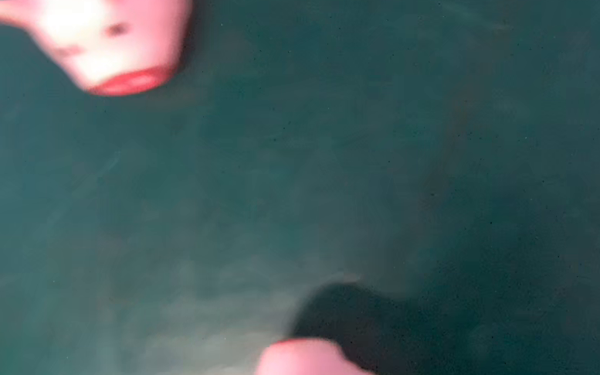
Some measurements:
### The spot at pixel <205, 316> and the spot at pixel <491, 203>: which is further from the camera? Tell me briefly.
The spot at pixel <205, 316>, I'd say.

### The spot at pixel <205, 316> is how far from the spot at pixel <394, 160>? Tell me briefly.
It comes to 6 cm.

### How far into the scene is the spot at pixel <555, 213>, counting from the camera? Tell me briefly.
The depth is 11 cm.

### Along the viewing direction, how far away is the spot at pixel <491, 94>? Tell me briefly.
I'd estimate 11 cm.

